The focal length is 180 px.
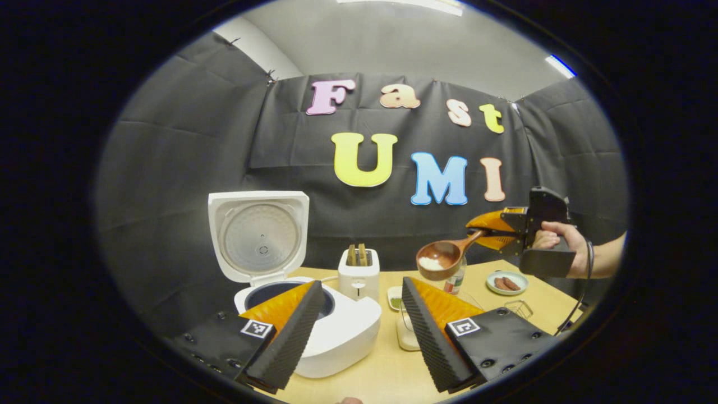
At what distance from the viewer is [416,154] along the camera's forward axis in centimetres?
90.6

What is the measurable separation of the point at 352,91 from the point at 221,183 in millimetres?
977

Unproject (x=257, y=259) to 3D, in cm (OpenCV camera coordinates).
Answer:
(-26.6, 16.0, 38.7)

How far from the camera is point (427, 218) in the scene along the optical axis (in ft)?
3.053

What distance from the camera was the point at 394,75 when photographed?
910mm

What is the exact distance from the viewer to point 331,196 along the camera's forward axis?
91.9cm

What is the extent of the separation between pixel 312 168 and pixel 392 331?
2.953 ft

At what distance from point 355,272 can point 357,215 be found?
1.445 feet

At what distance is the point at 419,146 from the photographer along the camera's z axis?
2.997 ft

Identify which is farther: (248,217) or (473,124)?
(473,124)

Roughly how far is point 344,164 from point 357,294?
0.696 m

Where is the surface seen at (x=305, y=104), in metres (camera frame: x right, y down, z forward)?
(-0.342, -0.700, 0.904)

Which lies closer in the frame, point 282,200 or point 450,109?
point 282,200

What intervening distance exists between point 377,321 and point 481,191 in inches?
40.09

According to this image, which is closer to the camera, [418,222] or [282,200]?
[282,200]

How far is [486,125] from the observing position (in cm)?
89.9

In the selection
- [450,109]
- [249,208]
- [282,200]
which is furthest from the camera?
[450,109]

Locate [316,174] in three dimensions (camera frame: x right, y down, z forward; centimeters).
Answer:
(-23.4, -18.0, 91.2)

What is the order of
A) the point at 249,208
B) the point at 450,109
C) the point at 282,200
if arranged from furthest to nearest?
1. the point at 450,109
2. the point at 282,200
3. the point at 249,208

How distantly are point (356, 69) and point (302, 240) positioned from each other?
1.336 m

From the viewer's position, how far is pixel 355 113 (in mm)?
914

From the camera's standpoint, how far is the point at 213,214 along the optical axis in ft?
0.860

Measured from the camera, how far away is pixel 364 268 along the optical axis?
54.6cm
